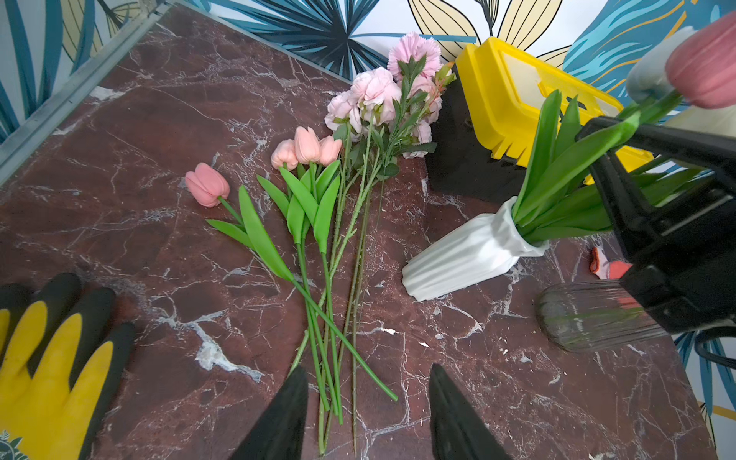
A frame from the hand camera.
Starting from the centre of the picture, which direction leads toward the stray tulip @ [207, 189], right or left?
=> left
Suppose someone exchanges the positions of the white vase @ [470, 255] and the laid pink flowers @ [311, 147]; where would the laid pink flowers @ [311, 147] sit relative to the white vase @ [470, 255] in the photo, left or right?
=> right
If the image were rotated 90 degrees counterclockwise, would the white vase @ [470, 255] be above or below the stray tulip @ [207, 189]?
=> above
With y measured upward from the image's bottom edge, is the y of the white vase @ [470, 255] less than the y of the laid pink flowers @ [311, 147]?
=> yes
